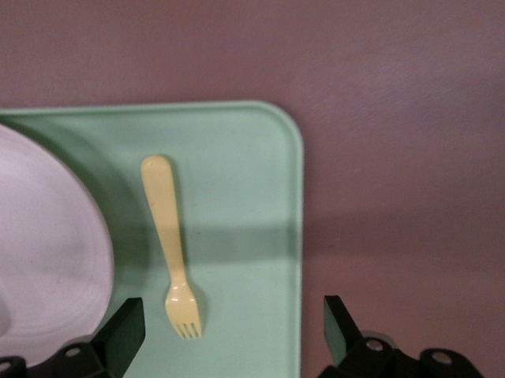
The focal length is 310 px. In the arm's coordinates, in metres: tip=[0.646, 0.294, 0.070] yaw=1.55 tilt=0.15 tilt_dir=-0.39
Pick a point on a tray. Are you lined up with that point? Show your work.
Tray: at (235, 153)
Spot straight below the gripper: (243, 247)
Offset right in the image ≈ -0.004 m
Offset up in the image ≈ 0.071 m
Image right, in the arm's axes = (cos(yaw), sin(yaw)) = (cos(1.55), sin(1.55)) = (0.021, 1.000)
Image up, in the arm's axes = (-sin(yaw), cos(yaw)) = (-1.000, 0.021)
Move = offset right * image right + offset up * image up = -0.004 * (0.021, 1.000) + 0.071 * (-1.000, 0.021) = (-0.071, -0.003) m
Goal = tip + move = (0.646, 0.294) + (-0.071, -0.003) = (0.575, 0.291) m
Distance to move = sqrt((-0.071)^2 + (-0.003)^2) = 0.071 m
Lined up (within 0.02 m)? 0.071 >= 0.02, so no
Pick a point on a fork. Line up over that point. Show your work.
Fork: at (181, 307)
Spot straight below the gripper: (243, 247)
Offset right in the image ≈ -0.050 m
Offset up in the image ≈ -0.051 m
Image right, in the arm's axes = (cos(yaw), sin(yaw)) = (cos(1.55), sin(1.55)) = (0.021, 1.000)
Image up, in the arm's axes = (-sin(yaw), cos(yaw)) = (-1.000, 0.021)
Move = offset right * image right + offset up * image up = -0.050 * (0.021, 1.000) + (-0.051) * (-1.000, 0.021) = (0.050, -0.051) m
Goal = tip + move = (0.646, 0.294) + (0.050, -0.051) = (0.696, 0.243) m
Distance to move = sqrt(0.050^2 + (-0.051)^2) = 0.071 m
Lined up to begin with (within 0.02 m)? 0.071 >= 0.02, so no
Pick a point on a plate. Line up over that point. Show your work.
Plate: at (57, 267)
Spot straight below the gripper: (243, 247)
Offset right in the image ≈ -0.145 m
Offset up in the image ≈ -0.015 m
Image right, in the arm's axes = (cos(yaw), sin(yaw)) = (cos(1.55), sin(1.55)) = (0.021, 1.000)
Image up, in the arm's axes = (-sin(yaw), cos(yaw)) = (-1.000, 0.021)
Move = offset right * image right + offset up * image up = -0.145 * (0.021, 1.000) + (-0.015) * (-1.000, 0.021) = (0.012, -0.145) m
Goal = tip + move = (0.646, 0.294) + (0.012, -0.145) = (0.658, 0.149) m
Distance to move = sqrt(0.012^2 + (-0.145)^2) = 0.145 m
Lined up to begin with (within 0.02 m)? 0.145 >= 0.02, so no
